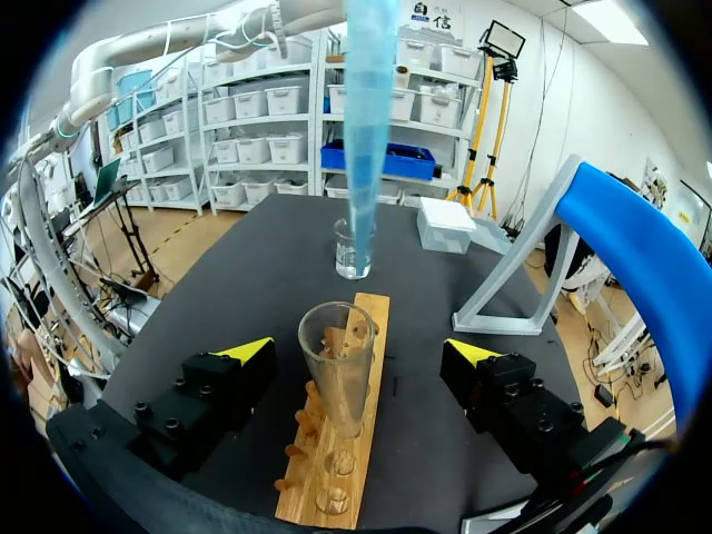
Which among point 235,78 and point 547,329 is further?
point 235,78

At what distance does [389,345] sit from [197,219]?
2.578 m

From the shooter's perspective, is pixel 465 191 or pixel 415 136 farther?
pixel 415 136

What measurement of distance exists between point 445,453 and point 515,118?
2530mm

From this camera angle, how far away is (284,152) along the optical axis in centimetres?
167.8

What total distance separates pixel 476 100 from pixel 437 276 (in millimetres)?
1703

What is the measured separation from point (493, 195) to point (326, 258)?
5.927 ft

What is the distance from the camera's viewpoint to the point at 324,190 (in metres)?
1.968

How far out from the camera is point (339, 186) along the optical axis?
1.995 m

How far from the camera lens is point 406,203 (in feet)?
6.478

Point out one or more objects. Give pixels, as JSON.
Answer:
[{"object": "test tube", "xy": [336, 366]}]

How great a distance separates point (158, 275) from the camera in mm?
1329

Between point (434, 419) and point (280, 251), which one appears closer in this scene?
point (434, 419)

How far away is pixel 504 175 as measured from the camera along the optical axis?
195.4 cm

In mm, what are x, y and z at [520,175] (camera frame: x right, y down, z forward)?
(1650, -874, 1908)

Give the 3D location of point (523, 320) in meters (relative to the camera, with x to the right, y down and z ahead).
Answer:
(0.260, 0.098, 0.301)

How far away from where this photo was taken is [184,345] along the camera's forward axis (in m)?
0.243

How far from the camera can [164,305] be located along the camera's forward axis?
29.0 centimetres
